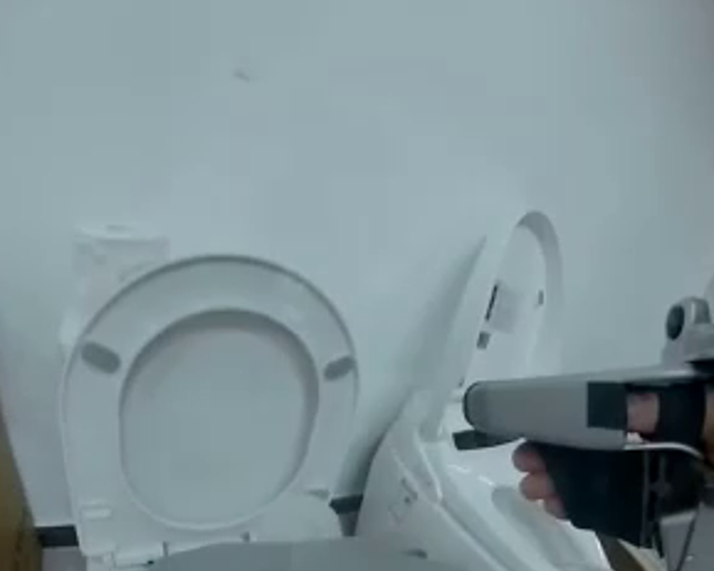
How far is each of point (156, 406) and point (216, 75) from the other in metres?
0.50

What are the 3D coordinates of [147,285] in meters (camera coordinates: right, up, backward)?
(-0.194, 0.009, -0.325)

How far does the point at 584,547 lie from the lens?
682 millimetres

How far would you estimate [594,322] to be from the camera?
1246 mm

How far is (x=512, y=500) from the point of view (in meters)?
0.78

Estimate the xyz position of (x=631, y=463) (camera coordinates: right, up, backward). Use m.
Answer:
(0.146, -0.079, -0.161)

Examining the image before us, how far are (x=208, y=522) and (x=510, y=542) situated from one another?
0.58 m

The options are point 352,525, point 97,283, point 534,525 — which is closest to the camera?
point 97,283

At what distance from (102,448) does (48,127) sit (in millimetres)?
470

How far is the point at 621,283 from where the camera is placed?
126.1 cm

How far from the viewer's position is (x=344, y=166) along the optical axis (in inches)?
27.46

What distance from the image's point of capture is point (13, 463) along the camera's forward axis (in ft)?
1.61

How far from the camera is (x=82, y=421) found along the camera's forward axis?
30.0cm

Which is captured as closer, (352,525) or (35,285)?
(35,285)

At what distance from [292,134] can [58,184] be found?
374 millimetres

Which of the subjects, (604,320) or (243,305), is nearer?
(243,305)

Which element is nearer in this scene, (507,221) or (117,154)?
(117,154)

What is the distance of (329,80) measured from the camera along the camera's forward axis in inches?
25.29

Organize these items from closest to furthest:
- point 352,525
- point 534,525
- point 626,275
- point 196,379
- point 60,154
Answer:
point 196,379, point 60,154, point 534,525, point 352,525, point 626,275

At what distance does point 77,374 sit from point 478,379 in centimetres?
85.6

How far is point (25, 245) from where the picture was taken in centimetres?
46.4

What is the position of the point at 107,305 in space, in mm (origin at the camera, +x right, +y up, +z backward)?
(-229, -6, -306)

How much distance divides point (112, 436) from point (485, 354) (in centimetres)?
82.0
